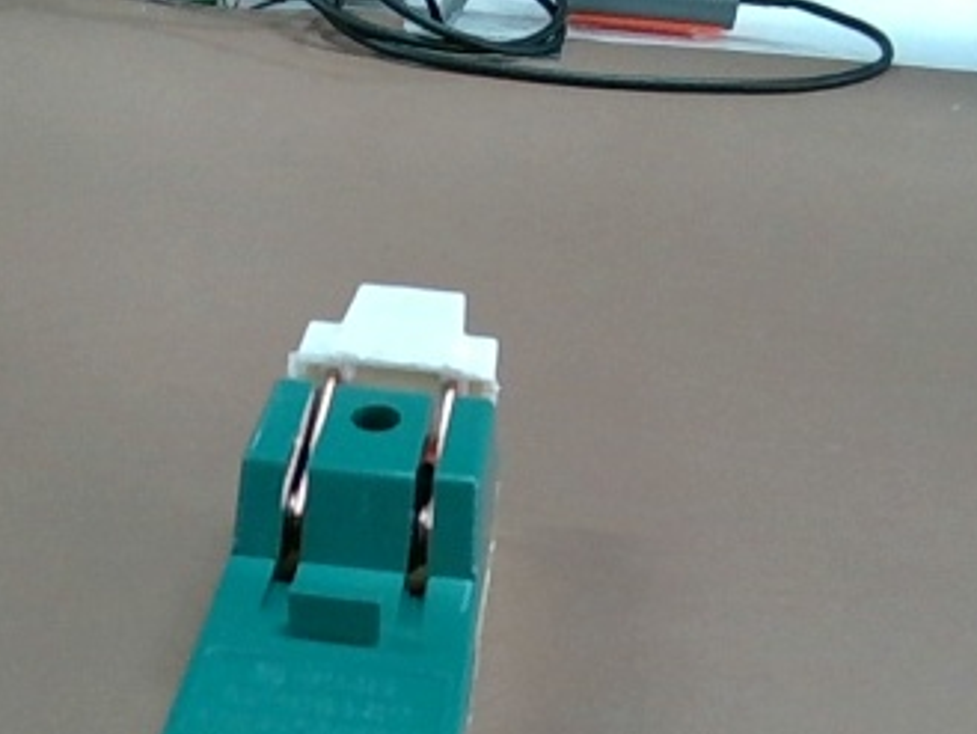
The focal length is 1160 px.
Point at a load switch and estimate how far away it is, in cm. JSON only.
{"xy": [331, 711], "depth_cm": 17.1}
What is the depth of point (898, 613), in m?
0.237
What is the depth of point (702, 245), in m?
0.380
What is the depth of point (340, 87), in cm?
49.9
